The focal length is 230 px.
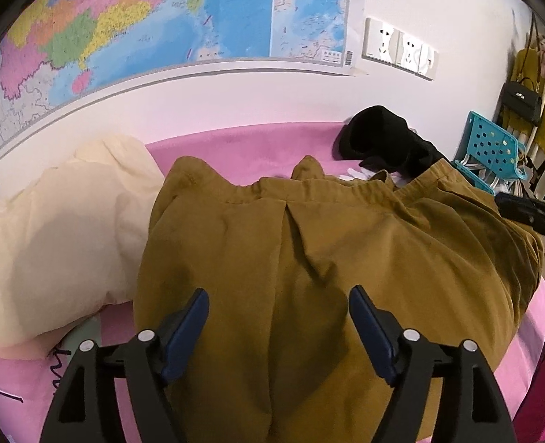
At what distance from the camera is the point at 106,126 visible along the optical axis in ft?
0.817

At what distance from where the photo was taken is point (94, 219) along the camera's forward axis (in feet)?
0.494

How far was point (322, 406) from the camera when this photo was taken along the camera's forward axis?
3.42 inches

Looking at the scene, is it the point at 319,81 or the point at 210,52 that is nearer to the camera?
the point at 210,52

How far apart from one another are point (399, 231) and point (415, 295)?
0.069 meters

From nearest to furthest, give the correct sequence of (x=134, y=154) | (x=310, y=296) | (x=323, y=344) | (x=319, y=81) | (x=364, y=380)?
(x=364, y=380) < (x=323, y=344) < (x=310, y=296) < (x=134, y=154) < (x=319, y=81)

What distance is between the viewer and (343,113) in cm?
39.4

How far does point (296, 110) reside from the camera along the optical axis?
36.1cm

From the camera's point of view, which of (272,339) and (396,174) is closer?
(272,339)

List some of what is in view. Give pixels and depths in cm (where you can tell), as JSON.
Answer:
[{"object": "cream garment", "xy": [57, 236]}, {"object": "teal basket", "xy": [493, 152]}, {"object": "pink bed", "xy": [240, 148], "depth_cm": 34.8}]

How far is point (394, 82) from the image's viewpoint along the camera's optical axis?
373 mm

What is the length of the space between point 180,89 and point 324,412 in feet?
1.253

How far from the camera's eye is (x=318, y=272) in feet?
0.504

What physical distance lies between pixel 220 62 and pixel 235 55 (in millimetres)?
24

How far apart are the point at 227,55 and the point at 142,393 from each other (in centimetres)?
36.4

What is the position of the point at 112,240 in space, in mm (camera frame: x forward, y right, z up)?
(153, -132, -14)

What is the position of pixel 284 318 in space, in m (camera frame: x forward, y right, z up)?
(0.132, 0.008, -0.061)

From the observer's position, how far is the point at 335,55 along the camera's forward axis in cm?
30.4
